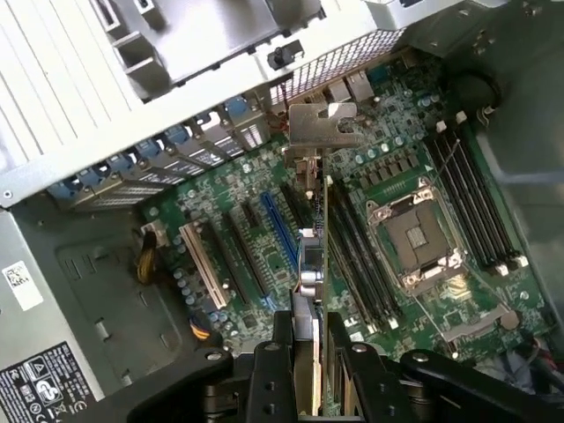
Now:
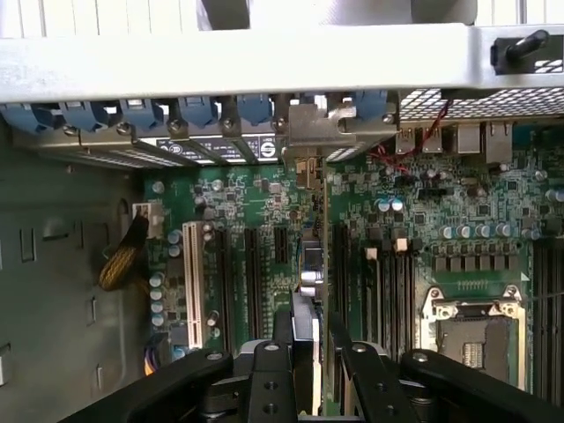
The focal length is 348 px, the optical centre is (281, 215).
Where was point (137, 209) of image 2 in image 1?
[145, 229]
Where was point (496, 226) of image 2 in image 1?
[392, 140]
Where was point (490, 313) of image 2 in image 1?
[414, 202]
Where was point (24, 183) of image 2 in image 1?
[73, 230]
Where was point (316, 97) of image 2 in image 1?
[210, 114]
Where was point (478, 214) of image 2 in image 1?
[376, 138]
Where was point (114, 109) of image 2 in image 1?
[105, 167]
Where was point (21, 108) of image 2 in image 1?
[59, 186]
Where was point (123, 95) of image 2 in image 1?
[106, 157]
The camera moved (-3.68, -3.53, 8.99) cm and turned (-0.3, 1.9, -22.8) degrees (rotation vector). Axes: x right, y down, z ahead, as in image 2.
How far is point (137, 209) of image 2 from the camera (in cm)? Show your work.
Match in image 1: (145, 229)
Lens distortion: small
Corrected for the turn = (145, 229) rotated by (0.3, -1.9, 22.8) degrees = (137, 171)
Parallax in y = 171 − 209 = -38 px
Pixels from centre = 171 − 215 = -44 px
Depth = (focal length × move down − pixels from centre × move ahead) ÷ parallax = (348 × (-3.53) − (-44) × 8.99) ÷ (-38) = (-1228.44 − (-395.56)) ÷ (-38) = -832.88 ÷ (-38) = 21.9 cm
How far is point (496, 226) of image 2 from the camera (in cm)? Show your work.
Match in image 1: (392, 140)
Lens distortion: small
Corrected for the turn = (392, 140) rotated by (0.3, -1.9, 22.8) degrees = (400, 185)
Parallax in x = 400 − 496 = -96 px
Pixels from centre = 400 − 281 = 119 px
Depth = (focal length × move right − pixels from centre × move ahead) ÷ parallax = (348 × (-3.68) − 119 × 8.99) ÷ (-96) = (-1280.64 − 1069.81) ÷ (-96) = -2350.45 ÷ (-96) = 24.5 cm
